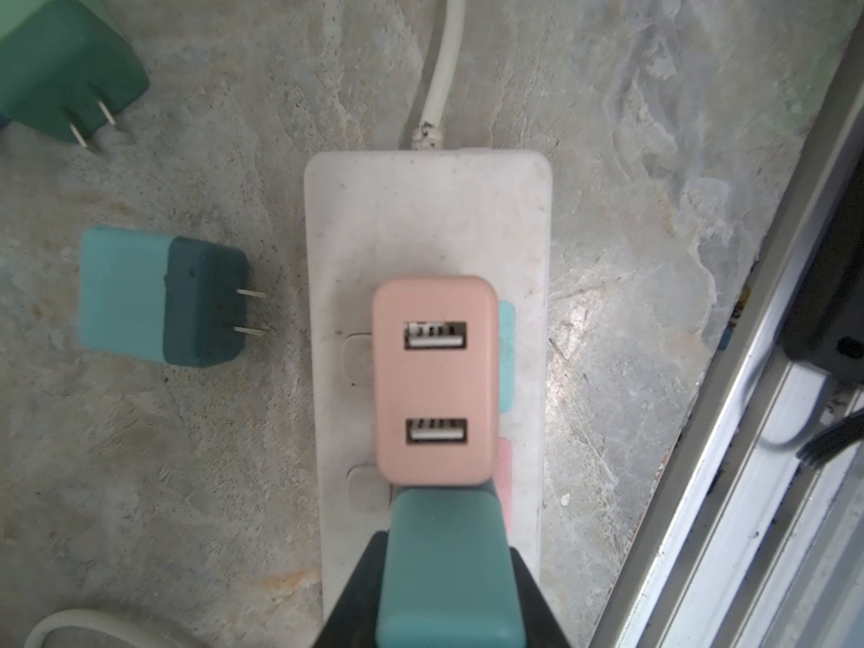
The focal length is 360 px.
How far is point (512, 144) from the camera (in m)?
0.139
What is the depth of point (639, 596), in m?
0.158
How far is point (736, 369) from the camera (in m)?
0.147
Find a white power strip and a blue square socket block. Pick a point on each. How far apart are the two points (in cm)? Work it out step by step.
White power strip: pixel (404, 212), depth ≈ 11.2 cm
Blue square socket block: pixel (163, 306), depth ≈ 12.1 cm
Offset across the image ≈ 8.5 cm
Depth offset = 12.1 - 11.2 = 0.9 cm
Straight-line distance = √(offset across the image² + depth offset²) = √(8.5² + 0.9²) = 8.5 cm
